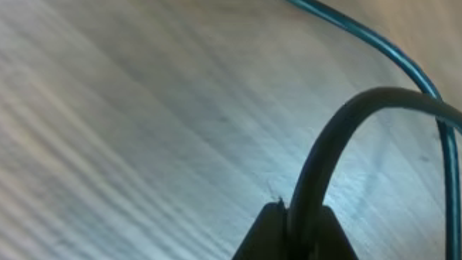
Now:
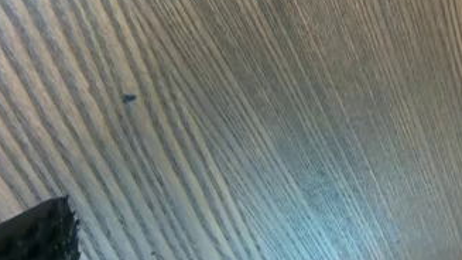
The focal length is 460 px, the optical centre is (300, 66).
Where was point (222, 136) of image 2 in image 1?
[94, 103]
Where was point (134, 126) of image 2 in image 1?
out of view
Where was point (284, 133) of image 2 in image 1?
[166, 85]
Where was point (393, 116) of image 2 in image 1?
[287, 41]
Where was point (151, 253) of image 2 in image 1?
[59, 242]
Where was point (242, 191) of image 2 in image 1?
[139, 156]
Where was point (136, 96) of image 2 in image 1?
out of view
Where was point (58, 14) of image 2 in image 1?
out of view
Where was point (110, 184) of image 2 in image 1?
out of view
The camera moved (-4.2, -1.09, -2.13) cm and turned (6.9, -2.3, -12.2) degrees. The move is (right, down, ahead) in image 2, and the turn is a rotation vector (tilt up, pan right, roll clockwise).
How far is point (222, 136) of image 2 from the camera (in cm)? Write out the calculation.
In image 1: (94, 103)
Lens distortion: small
With the camera's turn undone = (94, 103) rotated by (-6.9, 2.3, 12.2) degrees = (105, 115)
Disparity in x = 105 − 222 = -117 px
Pixels from centre = 105 − 300 = -195 px
Depth = (focal length × move right − pixels from centre × move ahead) ÷ disparity = (460 × (-4.2) − (-195) × (-2.13)) ÷ (-117) = (-1932 − 415.35) ÷ (-117) = -2347.35 ÷ (-117) = 20.1 cm
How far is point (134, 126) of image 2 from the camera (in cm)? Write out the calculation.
In image 1: out of view, so can't triangulate
Depth ≈ 18.6 cm
